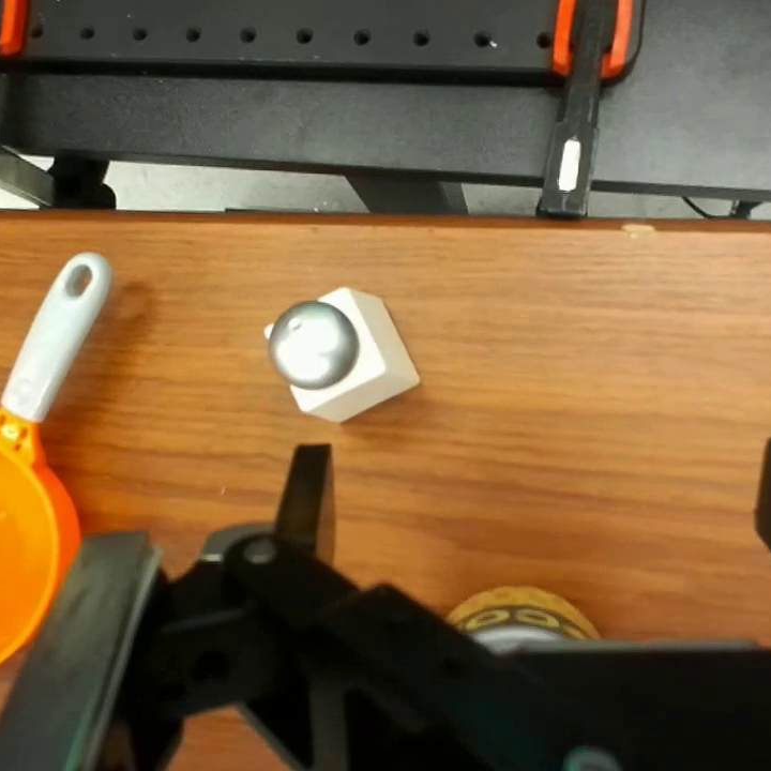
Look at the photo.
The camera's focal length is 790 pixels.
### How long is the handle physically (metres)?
0.065 metres

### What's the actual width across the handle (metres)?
0.019 metres

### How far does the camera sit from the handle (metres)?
0.288 metres

